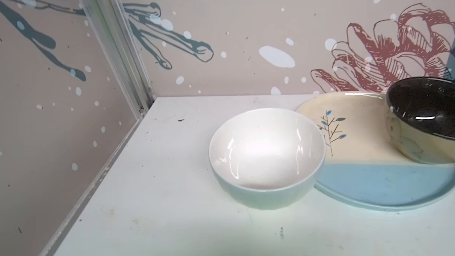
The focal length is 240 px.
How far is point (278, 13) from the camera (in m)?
0.387
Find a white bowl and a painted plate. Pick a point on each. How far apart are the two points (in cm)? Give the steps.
White bowl: at (267, 149), depth ≈ 30.3 cm
Painted plate: at (368, 177), depth ≈ 28.0 cm
Offset across the image ≈ 11.9 cm
Depth offset = 30.3 − 28.0 = 2.3 cm
Total distance = √(offset across the image² + depth offset²) = √(11.9² + 2.3²) = 12.1 cm
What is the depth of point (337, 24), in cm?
38.9
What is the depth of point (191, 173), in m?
0.321
